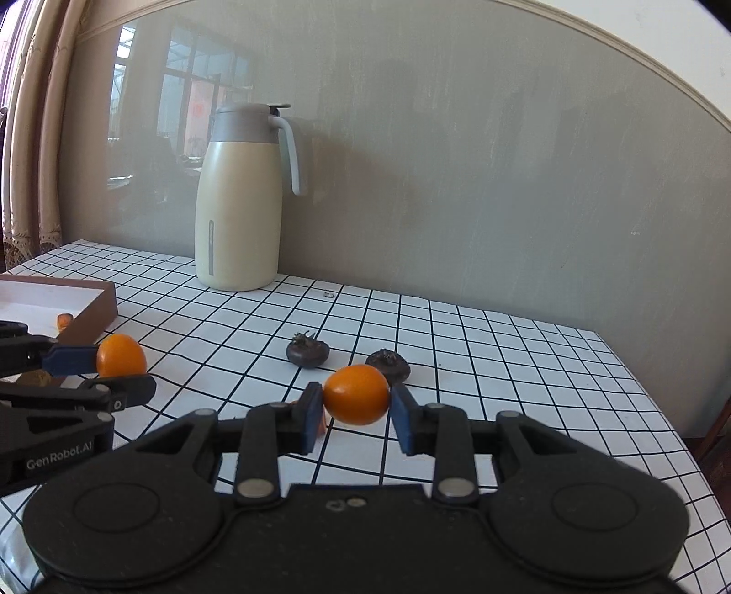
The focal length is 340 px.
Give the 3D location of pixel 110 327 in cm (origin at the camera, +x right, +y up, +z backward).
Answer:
(-30.5, -2.2, -34.1)

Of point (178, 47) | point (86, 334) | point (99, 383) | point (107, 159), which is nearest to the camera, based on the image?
point (99, 383)

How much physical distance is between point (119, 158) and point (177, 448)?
76.1 cm

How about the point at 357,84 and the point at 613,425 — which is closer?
the point at 613,425

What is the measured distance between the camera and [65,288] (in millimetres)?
333

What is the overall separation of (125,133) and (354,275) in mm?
588

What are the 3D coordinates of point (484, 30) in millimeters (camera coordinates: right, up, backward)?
(205, 454, -385)

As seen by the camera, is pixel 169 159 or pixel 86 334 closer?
pixel 86 334

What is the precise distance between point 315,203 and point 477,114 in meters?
0.30

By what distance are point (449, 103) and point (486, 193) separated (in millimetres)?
157

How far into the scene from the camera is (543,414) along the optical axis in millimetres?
312

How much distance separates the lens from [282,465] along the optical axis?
0.23 meters

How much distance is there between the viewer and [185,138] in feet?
1.72

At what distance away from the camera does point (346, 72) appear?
17.74 inches

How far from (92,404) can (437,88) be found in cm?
56.4

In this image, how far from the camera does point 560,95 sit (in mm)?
405

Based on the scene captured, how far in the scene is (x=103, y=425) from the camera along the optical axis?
3.97 inches

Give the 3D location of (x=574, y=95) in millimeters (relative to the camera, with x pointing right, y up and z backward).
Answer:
(362, 359, -399)

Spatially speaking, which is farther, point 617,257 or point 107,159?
point 107,159

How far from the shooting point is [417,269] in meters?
0.56

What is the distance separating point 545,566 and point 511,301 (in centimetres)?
57.6

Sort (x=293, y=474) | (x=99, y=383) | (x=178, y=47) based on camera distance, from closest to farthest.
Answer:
1. (x=99, y=383)
2. (x=293, y=474)
3. (x=178, y=47)

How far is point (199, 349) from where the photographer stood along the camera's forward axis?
0.34 metres
